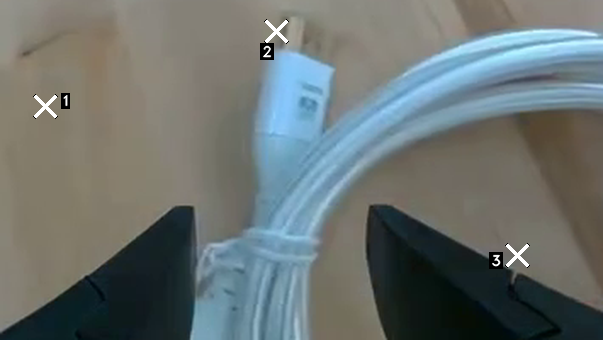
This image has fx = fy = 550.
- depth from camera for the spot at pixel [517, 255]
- Roughly 5.5 inches
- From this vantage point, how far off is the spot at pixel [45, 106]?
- Roughly 6.3 inches
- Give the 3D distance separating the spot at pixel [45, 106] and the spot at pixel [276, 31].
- Roughly 2.9 inches
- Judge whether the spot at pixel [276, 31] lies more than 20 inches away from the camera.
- No
